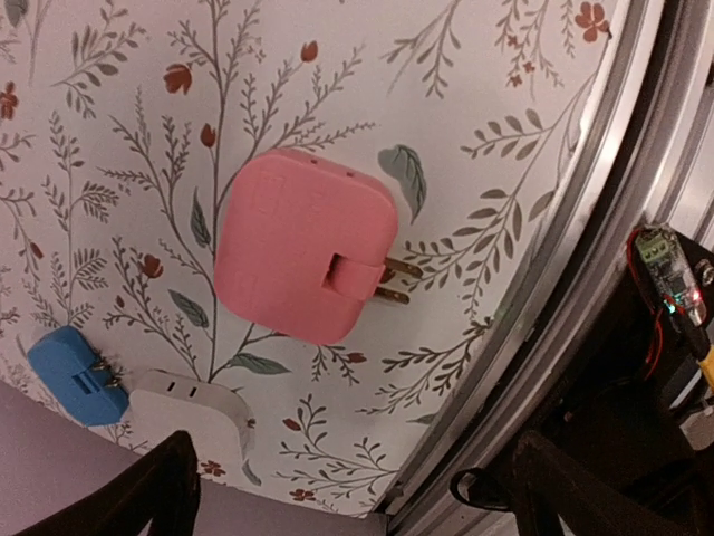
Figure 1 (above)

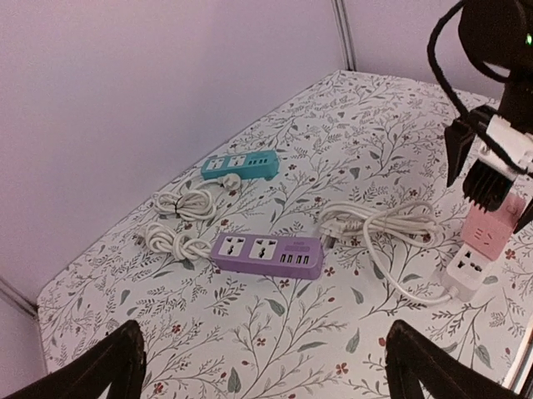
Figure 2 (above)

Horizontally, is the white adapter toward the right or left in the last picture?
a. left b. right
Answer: b
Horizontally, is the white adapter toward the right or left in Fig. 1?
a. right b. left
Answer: b
